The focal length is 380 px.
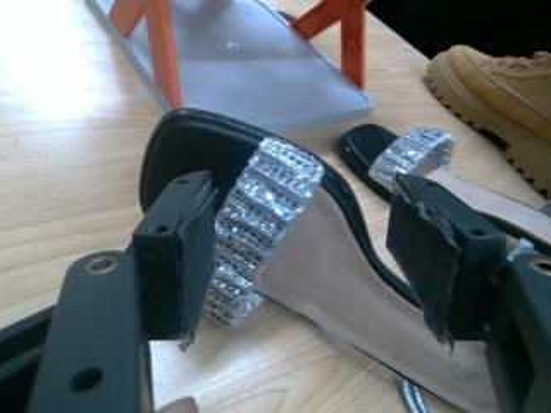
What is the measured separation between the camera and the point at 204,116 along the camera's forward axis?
168mm

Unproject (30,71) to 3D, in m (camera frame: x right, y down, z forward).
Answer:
(-0.188, -0.104, 0.286)

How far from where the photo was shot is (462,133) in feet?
1.58

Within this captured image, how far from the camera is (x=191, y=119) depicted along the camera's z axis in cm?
16.7

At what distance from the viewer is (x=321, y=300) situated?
206mm

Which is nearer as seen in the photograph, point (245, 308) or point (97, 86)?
point (245, 308)

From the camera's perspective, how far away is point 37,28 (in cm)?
32.5

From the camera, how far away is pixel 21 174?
224mm

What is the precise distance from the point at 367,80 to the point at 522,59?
183 mm

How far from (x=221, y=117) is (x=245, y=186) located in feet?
0.12

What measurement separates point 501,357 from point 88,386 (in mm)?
74

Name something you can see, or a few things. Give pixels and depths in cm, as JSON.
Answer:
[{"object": "glittering strap", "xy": [267, 215], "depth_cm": 15.6}]

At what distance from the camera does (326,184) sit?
0.576 feet

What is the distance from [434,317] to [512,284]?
2.4 centimetres

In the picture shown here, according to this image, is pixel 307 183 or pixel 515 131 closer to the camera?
pixel 307 183

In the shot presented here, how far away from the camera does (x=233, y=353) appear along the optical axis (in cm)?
19.6

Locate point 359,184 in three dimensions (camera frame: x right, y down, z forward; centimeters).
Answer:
(7.4, -1.9, 33.0)

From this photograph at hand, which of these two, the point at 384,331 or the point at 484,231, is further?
the point at 384,331
